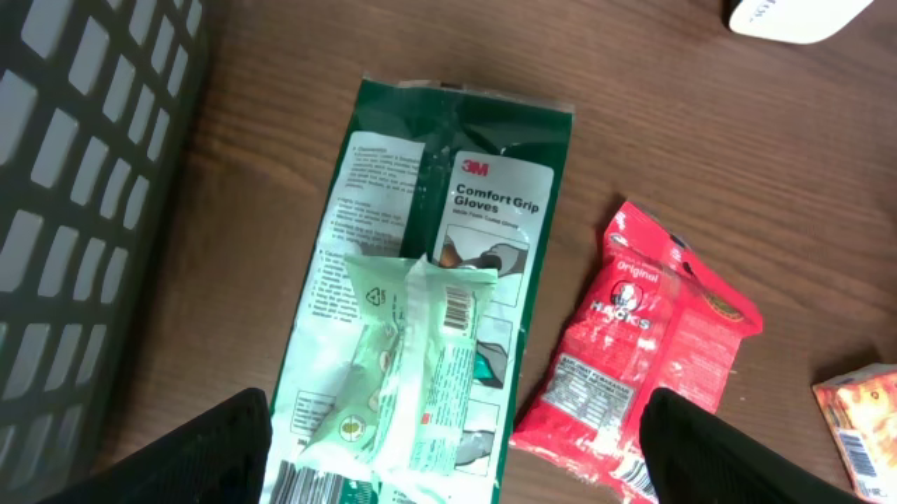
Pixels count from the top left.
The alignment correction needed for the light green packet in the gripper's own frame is 3.0cm left and 10.0cm down.
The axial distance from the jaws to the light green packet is 8.5cm.
